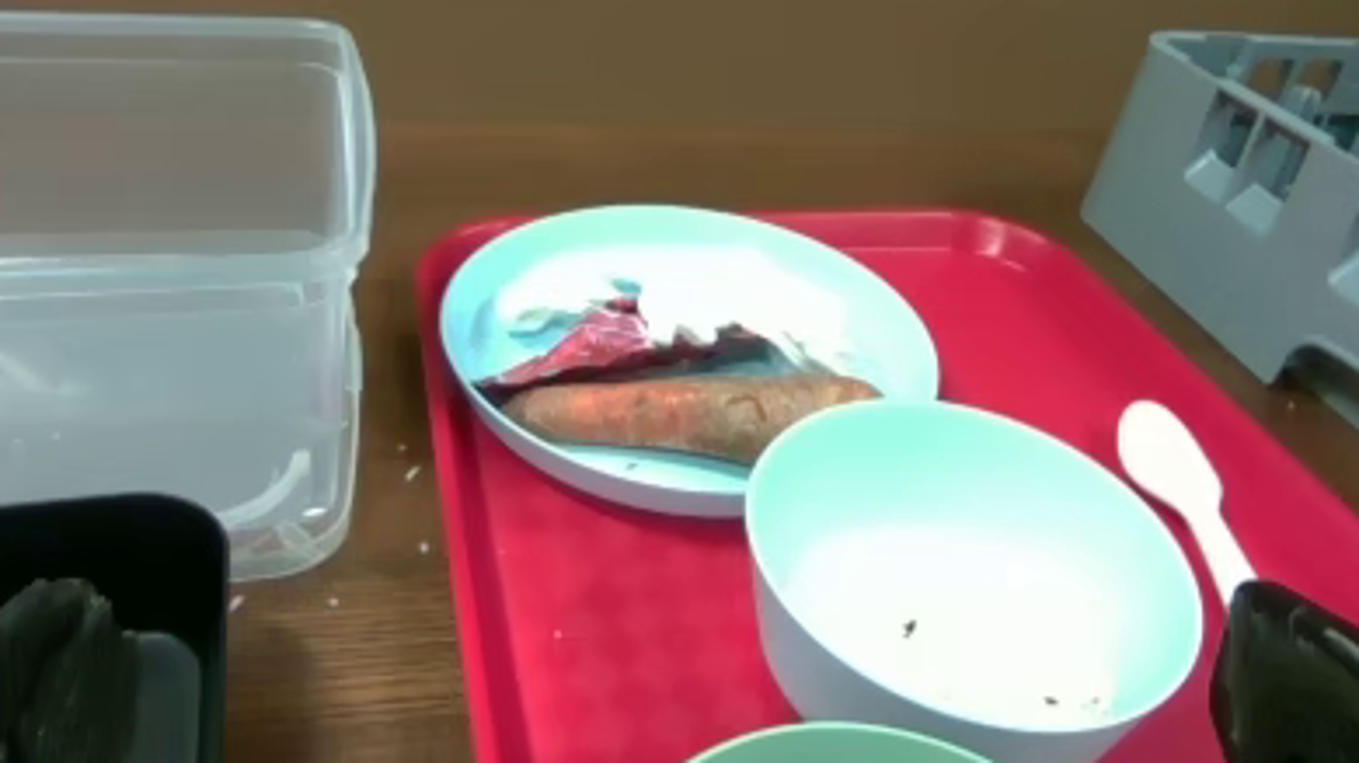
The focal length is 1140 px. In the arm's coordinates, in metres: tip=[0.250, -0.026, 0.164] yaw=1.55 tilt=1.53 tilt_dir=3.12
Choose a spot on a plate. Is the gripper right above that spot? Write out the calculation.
Plate: at (646, 479)
Spot straight below the gripper: below the picture
Gap right in the picture ≈ 0.010 m
Gap up in the picture ≈ 0.220 m
Picture right, in the arm's axes = (cos(yaw), sin(yaw)) = (cos(1.55), sin(1.55)) = (0.021, 1.000)
Picture up, in the arm's axes = (-sin(yaw), cos(yaw)) = (-1.000, 0.021)
Move = gap right × picture right + gap up × picture up = 0.010 × (0.021, 1.000) + 0.220 × (-1.000, 0.021) = (-0.220, 0.015) m
Goal = tip + move = (0.250, -0.026) + (-0.220, 0.015) = (0.030, -0.011) m
Length of the move = √((-0.220)² + 0.015²) = 0.221 m
Lined up (within 0.02 m)? 0.221 ≥ 0.02, so no
